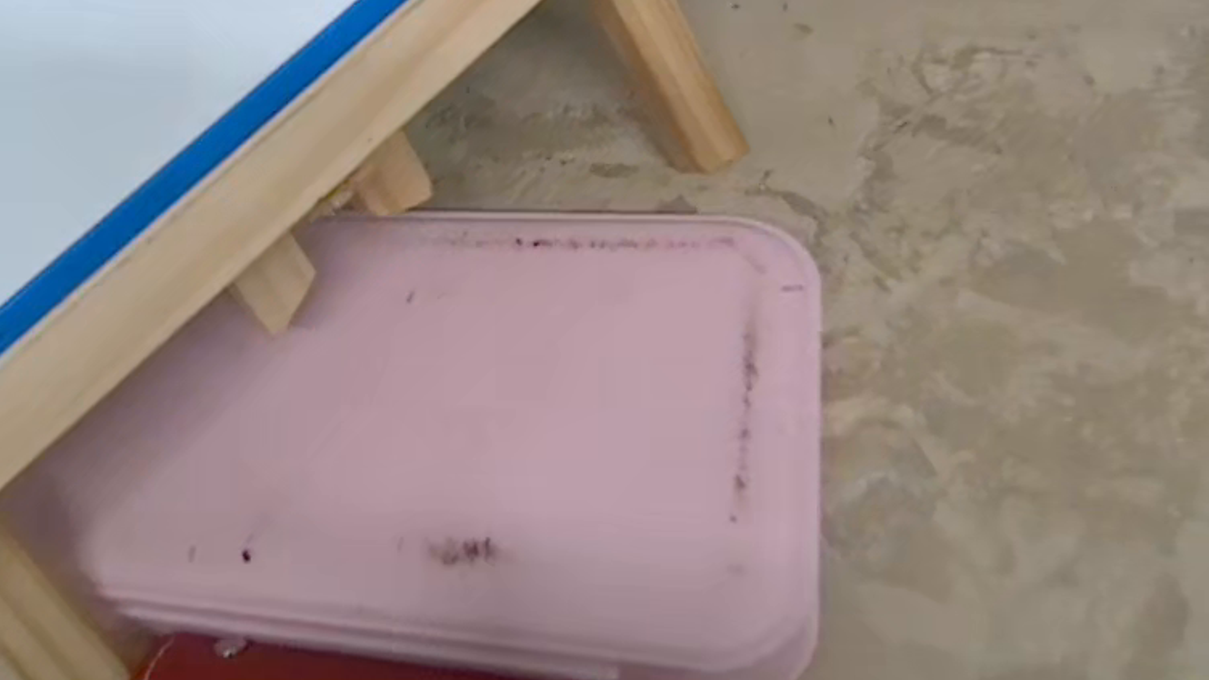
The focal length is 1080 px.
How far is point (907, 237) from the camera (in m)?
0.246
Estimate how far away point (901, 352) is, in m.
0.230
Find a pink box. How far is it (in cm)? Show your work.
Pixel: (508, 470)
Opposite edges: (396, 657), (460, 215)
Apparent size = √((460 − 396)² + (657 − 215)²) = 447 px
Real size ≈ 9.1 cm
Depth = focal length × real size ÷ apparent size = 1080 × 9.1 ÷ 447 = 22.0 cm
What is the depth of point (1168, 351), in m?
0.216
